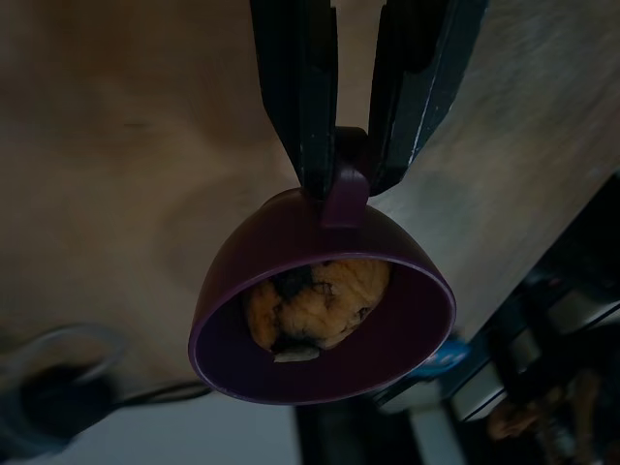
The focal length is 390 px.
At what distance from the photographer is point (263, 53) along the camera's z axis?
0.065 m

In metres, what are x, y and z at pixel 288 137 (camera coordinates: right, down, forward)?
(-0.005, -0.021, 0.077)

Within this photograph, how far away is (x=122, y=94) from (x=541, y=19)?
18.5cm

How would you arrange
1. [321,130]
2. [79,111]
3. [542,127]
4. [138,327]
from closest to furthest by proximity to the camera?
[321,130]
[79,111]
[542,127]
[138,327]

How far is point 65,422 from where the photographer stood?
0.359 m

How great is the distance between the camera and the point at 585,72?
19.5cm

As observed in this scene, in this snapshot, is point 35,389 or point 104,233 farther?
point 35,389

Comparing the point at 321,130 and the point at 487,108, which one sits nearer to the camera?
the point at 321,130

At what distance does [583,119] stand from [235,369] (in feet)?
0.778

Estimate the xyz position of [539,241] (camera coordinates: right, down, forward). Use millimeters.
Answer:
(193, 1, 322)

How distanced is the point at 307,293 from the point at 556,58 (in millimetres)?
166

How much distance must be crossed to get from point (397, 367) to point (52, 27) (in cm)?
19.5

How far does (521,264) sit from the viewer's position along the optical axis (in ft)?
1.131

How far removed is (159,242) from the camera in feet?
0.785

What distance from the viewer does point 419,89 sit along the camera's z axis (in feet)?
0.228

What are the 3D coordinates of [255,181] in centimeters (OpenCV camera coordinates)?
(-3.1, -3.3, 21.1)

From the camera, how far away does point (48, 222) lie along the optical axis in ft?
0.696

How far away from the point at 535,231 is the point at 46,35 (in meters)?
0.332

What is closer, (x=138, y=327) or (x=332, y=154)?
(x=332, y=154)

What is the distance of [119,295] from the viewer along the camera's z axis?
0.279 meters

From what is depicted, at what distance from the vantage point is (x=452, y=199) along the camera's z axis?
250mm

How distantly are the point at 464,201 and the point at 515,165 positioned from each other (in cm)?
3.8

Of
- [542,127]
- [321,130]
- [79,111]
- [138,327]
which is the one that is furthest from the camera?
[138,327]
